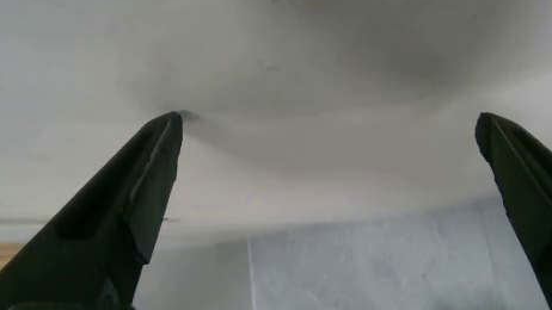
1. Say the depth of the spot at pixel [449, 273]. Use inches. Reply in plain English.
Maybe 26 inches.
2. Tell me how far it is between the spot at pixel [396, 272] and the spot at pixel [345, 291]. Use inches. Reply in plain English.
5 inches or so.
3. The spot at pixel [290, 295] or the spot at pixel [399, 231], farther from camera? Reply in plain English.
The spot at pixel [290, 295], I'd say.
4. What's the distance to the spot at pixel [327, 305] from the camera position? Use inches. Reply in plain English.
The spot at pixel [327, 305] sits about 32 inches away.
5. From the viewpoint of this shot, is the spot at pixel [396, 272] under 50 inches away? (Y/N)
Y.
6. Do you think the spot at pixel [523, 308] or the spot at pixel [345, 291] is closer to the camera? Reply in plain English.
The spot at pixel [523, 308] is in front.
